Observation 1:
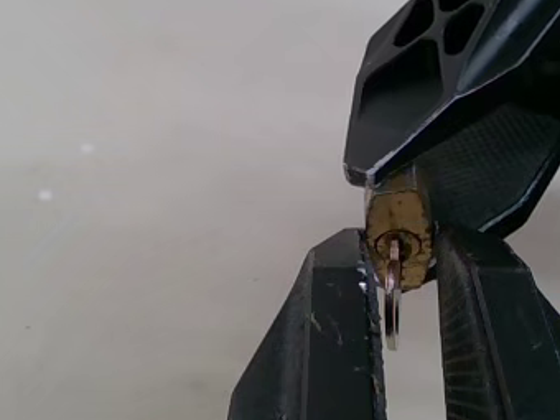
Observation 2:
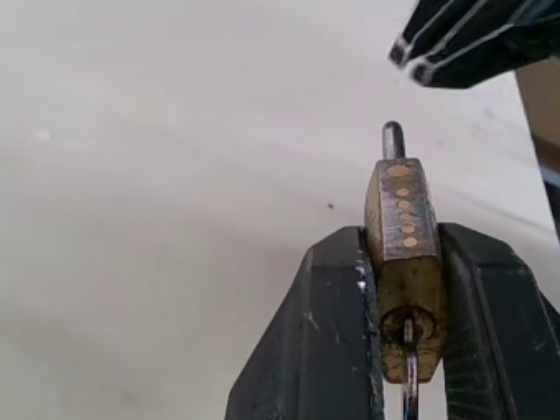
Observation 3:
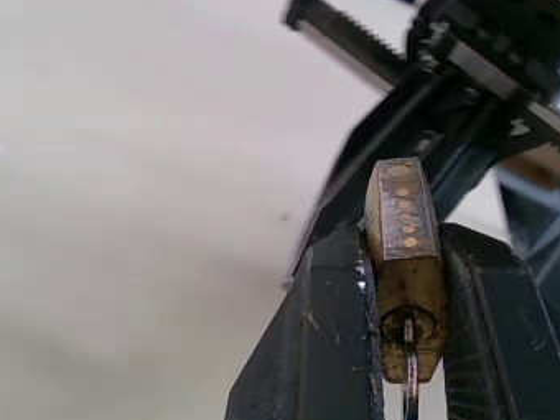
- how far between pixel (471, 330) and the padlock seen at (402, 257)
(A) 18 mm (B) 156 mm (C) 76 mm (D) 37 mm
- (A)
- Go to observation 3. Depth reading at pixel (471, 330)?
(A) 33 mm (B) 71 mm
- (B)
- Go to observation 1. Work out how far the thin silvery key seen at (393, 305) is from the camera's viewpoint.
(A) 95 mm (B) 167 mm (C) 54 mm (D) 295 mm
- (A)
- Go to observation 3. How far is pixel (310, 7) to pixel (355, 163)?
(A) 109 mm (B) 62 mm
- (B)
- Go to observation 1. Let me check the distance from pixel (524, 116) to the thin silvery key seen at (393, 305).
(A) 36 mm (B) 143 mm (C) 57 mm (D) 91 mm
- (C)
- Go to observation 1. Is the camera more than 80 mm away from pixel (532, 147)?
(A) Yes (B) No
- (A)
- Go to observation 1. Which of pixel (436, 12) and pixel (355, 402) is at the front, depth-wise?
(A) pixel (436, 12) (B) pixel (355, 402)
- (B)
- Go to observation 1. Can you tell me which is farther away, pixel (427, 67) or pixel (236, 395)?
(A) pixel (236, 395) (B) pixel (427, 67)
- (B)
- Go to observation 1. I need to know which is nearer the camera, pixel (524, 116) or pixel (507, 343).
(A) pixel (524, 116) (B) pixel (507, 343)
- (B)
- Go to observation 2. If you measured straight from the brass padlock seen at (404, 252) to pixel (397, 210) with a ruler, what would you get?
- 11 mm
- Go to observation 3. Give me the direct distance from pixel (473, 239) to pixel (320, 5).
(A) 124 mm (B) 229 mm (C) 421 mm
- (A)
